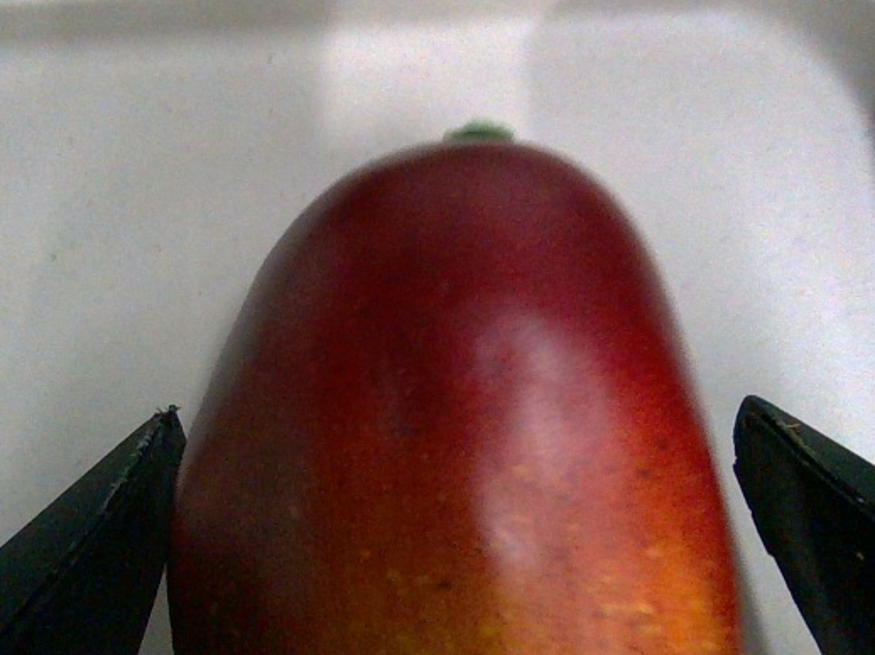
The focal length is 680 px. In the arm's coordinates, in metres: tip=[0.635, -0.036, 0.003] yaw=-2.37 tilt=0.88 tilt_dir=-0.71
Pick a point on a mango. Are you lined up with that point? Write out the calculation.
Mango: at (465, 414)
Spot straight below the gripper: (455, 426)
Offset right in the picture ≈ 0.002 m
Offset up in the picture ≈ -0.004 m
Picture right, in the arm's axes = (cos(yaw), sin(yaw)) = (cos(-2.37), sin(-2.37)) = (-0.717, -0.697)
Picture up, in the arm's axes = (-sin(yaw), cos(yaw)) = (0.697, -0.717)
Move = offset right * picture right + offset up * picture up = 0.002 * (-0.717, -0.697) + (-0.004) * (0.697, -0.717) = (-0.004, 0.001) m
Target = tip + move = (0.635, -0.036) + (-0.004, 0.001) = (0.631, -0.035) m
Distance to move = sqrt((-0.004)^2 + 0.001^2) = 0.004 m
Lined up (within 0.02 m)? 0.004 < 0.02, so yes
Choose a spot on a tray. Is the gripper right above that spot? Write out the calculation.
Tray: at (92, 161)
Spot straight below the gripper: (455, 426)
Offset right in the picture ≈ -0.068 m
Offset up in the picture ≈ 0.054 m
Picture right, in the arm's axes = (cos(yaw), sin(yaw)) = (cos(-2.37), sin(-2.37)) = (-0.717, -0.697)
Picture up, in the arm's axes = (-sin(yaw), cos(yaw)) = (0.697, -0.717)
Move = offset right * picture right + offset up * picture up = -0.068 * (-0.717, -0.697) + 0.054 * (0.697, -0.717) = (0.086, 0.009) m
Target = tip + move = (0.635, -0.036) + (0.086, 0.009) = (0.721, -0.027) m
Distance to move = sqrt(0.086^2 + 0.009^2) = 0.086 m
Lined up (within 0.02 m)? 0.086 >= 0.02, so no
